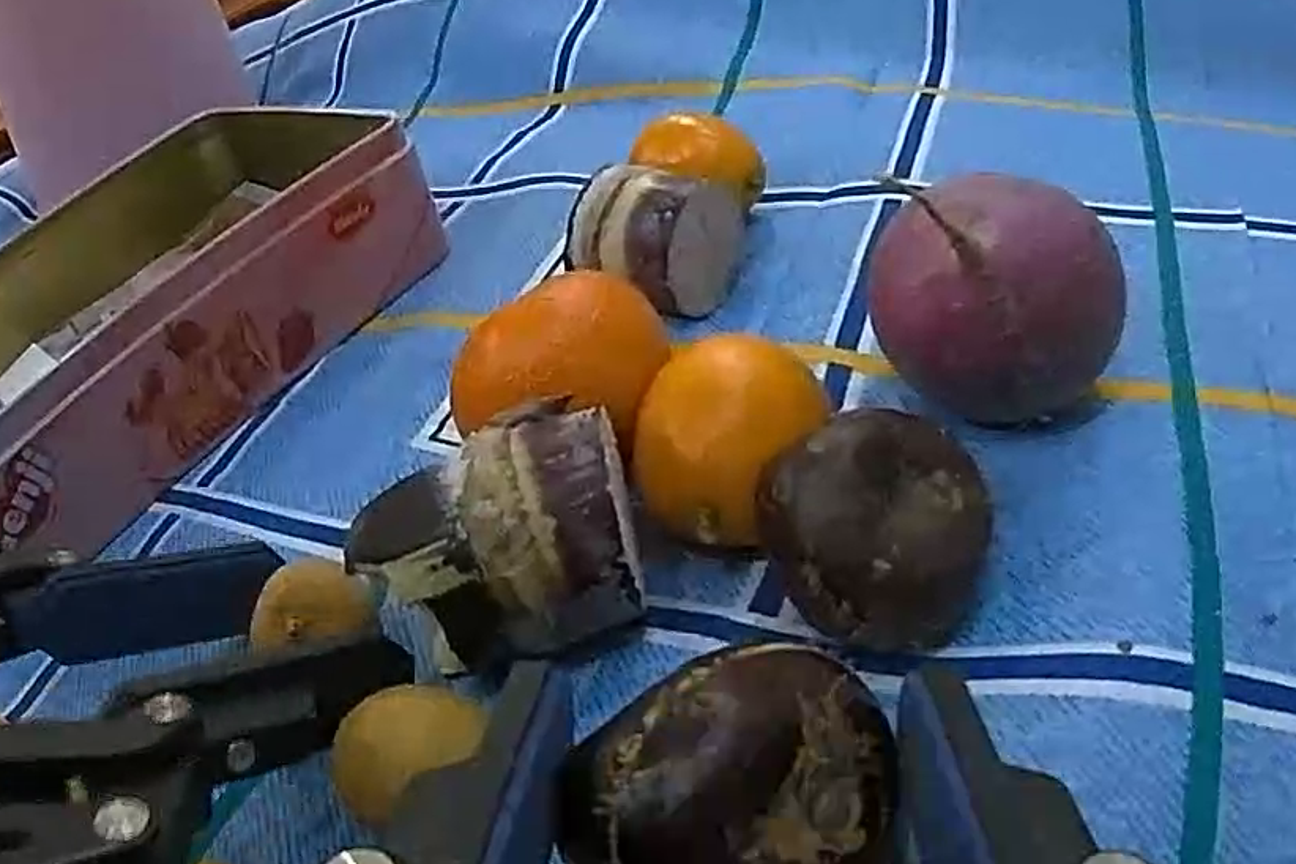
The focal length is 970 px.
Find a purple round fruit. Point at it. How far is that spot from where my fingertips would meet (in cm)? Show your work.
Where the fingertips would meet: at (736, 708), depth: about 12.9 cm
Purple round fruit: at (994, 284), depth: about 16.7 cm
Forward = object depth - fingertip depth = 16.7 - 12.9 = 3.8 cm
Right of the fingertips: about 4.6 cm
Down from the fingertips: about -6.4 cm
Total distance = sqrt(forward^2 + right^2 + down^2) = sqrt(3.8^2 + 4.6^2 + (-6.4)^2) = 8.7 cm
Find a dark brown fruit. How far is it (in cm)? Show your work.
Position in the image: (878, 511)
Edge pixels: (760, 489), (985, 564)
Size in the image = sqrt((985 - 760)^2 + (564 - 489)^2) = 237 px
Physical size: about 3.8 cm
Depth = focal length * physical size / size in the image = 970 * 3.8 / 237 = 15.6 cm
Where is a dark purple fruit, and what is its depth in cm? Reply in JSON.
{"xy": [730, 811], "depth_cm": 10.1}
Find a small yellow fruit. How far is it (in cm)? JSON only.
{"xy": [405, 732], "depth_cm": 13.5}
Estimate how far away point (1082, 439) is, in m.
0.186
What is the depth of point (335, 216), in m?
0.252
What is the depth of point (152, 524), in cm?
21.9
